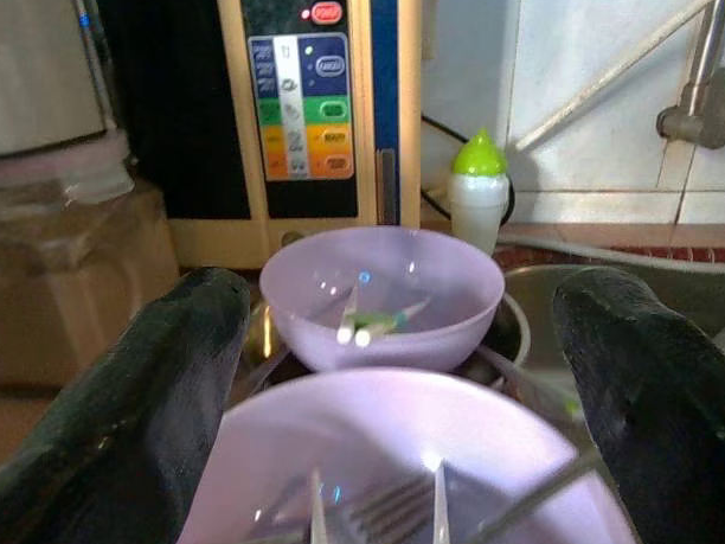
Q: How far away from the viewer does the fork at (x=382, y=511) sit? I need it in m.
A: 0.187
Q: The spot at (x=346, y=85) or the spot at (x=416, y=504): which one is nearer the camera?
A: spot at (x=416, y=504)
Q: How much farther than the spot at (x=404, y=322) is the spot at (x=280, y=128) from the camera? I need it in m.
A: 0.089
